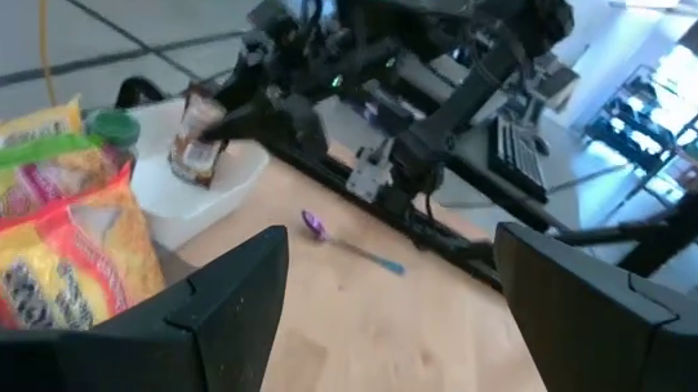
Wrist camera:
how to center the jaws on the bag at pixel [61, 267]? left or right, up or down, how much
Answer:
Left: 7.8 inches and down: 3.9 inches
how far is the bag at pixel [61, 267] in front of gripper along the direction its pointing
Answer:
5.2 inches
